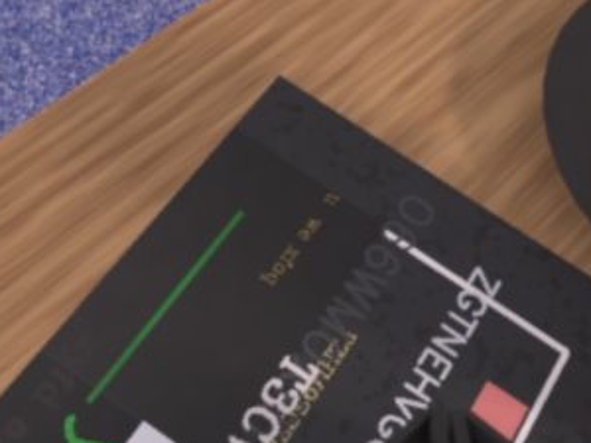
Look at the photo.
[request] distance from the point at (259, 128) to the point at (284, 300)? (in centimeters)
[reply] roughly 6.3 centimeters
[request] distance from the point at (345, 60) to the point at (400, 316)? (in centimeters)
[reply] roughly 9.9 centimeters
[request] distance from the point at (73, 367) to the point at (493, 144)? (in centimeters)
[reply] roughly 16.0 centimeters
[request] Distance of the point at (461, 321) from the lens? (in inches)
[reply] roughly 10.1 inches
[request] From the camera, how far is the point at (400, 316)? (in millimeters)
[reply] roughly 257 millimeters
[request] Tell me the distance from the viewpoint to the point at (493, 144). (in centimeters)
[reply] roughly 28.2 centimeters
